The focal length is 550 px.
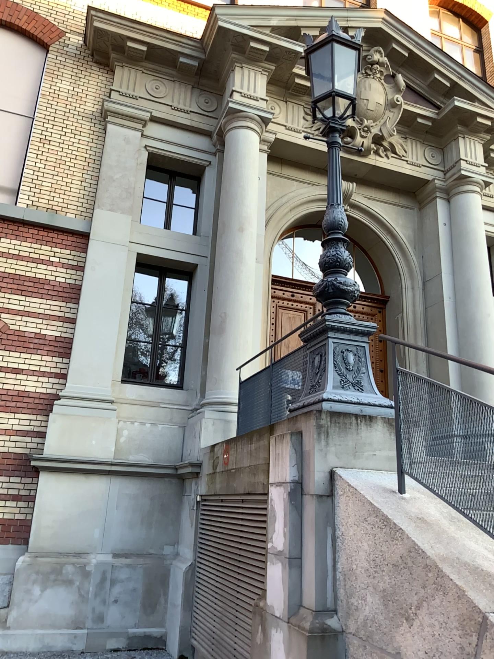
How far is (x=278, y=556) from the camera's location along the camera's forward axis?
3.53 m

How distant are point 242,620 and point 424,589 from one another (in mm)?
2430

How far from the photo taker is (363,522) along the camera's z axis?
321 cm

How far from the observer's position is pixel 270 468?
3.91 meters

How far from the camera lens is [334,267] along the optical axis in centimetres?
450

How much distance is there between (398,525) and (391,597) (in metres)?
0.36

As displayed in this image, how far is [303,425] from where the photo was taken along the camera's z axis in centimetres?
385

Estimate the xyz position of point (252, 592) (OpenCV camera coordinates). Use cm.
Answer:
(5, 219, 443)

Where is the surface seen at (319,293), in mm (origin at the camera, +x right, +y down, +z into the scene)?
(610, -242, 4555)

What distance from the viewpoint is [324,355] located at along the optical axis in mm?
4176

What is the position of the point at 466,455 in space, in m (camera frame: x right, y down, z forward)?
(1.18, 0.71, 2.92)

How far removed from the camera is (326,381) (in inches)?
160

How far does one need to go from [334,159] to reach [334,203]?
394mm

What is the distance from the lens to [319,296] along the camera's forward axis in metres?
4.55

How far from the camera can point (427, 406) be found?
3.28 meters
